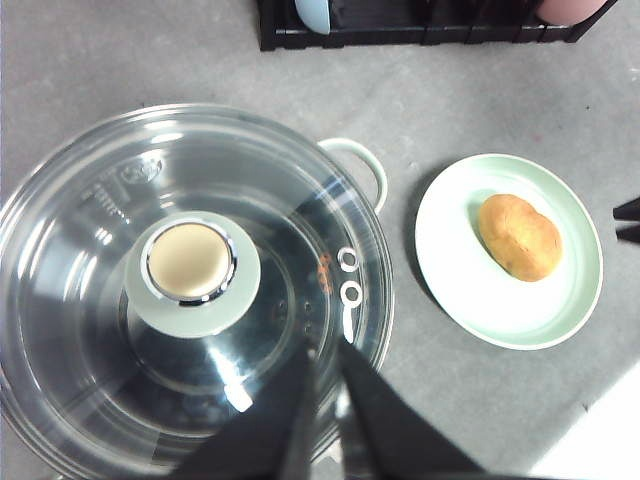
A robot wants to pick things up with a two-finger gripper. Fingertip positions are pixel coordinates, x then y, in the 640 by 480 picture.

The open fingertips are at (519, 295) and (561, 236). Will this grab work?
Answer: Yes

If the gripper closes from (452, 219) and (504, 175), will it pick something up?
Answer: No

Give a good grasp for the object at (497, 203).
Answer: [[473, 251], [518, 193]]

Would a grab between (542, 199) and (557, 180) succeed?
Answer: Yes

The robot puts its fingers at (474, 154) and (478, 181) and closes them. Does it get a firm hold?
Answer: Yes

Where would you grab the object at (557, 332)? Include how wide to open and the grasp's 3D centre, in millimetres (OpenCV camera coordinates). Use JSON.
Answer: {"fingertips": [[452, 158], [469, 187]], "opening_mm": 38, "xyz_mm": [140, -72, 496]}

